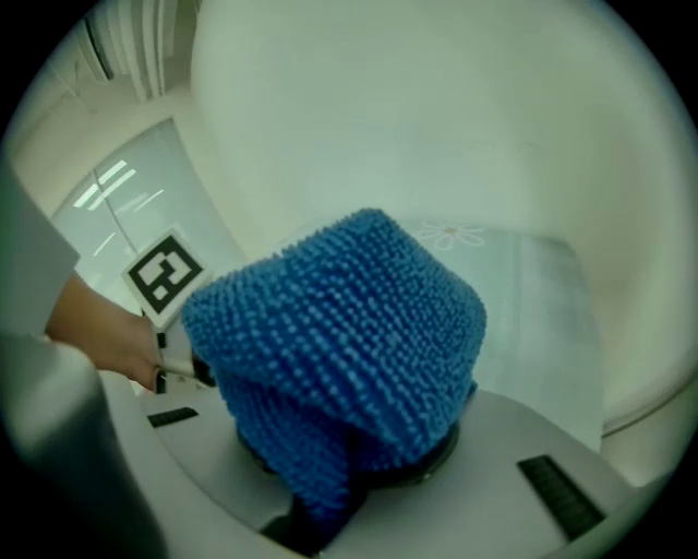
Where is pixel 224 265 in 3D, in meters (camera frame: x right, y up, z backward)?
(-1.281, 0.121, -1.438)

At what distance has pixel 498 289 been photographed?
0.570 ft

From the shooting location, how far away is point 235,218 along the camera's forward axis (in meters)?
1.09

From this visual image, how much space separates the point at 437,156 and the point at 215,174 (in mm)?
1457

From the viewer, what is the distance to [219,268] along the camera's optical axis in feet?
4.61

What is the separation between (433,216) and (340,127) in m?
0.34

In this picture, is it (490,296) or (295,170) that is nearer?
(490,296)

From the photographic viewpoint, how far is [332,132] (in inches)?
14.80

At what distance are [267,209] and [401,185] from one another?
0.72m

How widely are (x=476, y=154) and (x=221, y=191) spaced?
1.46 metres

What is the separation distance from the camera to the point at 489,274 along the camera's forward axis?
19.5 centimetres

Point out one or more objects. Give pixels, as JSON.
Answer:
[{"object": "blue cloth", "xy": [338, 339]}]

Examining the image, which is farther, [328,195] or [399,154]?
[328,195]

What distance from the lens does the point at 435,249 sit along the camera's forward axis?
0.875 ft

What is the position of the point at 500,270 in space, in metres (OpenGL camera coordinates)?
(0.219, 0.011, -0.192)

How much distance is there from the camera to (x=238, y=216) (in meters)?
1.03

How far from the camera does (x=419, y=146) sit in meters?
0.27
